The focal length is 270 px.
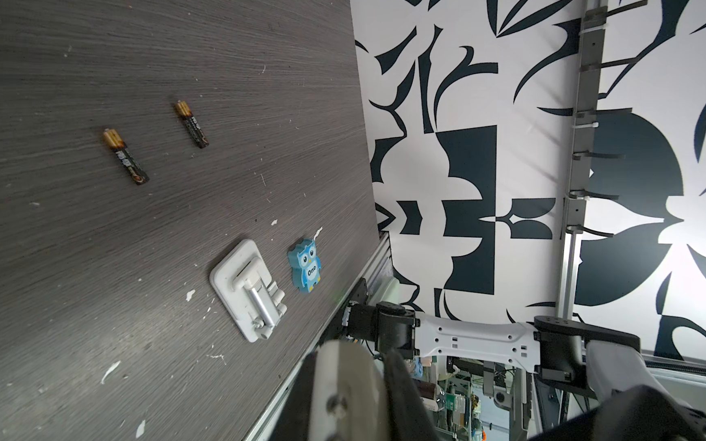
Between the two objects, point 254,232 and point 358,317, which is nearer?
point 254,232

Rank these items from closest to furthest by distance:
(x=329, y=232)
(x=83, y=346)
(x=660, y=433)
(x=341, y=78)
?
(x=660, y=433) < (x=83, y=346) < (x=329, y=232) < (x=341, y=78)

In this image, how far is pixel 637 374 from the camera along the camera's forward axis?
1.077ft

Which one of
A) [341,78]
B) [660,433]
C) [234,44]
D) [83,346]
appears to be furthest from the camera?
[341,78]

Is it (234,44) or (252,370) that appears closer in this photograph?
(234,44)

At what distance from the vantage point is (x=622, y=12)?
47.5 centimetres

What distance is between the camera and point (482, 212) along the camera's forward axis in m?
0.694

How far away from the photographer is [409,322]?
48.5 cm

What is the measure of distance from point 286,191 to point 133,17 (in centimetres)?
23.3

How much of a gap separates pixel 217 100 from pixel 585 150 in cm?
65.9

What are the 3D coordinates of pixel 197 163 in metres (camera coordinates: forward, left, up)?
(0.275, 0.158, 0.055)

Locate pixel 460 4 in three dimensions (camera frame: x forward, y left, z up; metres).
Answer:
(0.563, -0.224, 0.422)

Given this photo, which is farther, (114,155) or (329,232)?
(329,232)

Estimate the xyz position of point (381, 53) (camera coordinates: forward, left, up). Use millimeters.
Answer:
(655, -69, 379)

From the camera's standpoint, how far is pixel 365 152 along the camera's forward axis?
674 millimetres

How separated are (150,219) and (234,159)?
11.1 centimetres

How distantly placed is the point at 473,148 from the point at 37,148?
69.4cm

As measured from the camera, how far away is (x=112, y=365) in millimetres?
216

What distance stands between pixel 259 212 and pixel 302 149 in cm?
13.3

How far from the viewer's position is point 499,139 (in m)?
0.621

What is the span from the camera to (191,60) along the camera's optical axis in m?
0.268

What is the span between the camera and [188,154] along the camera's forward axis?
0.878 feet

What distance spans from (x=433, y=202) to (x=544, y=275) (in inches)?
12.46
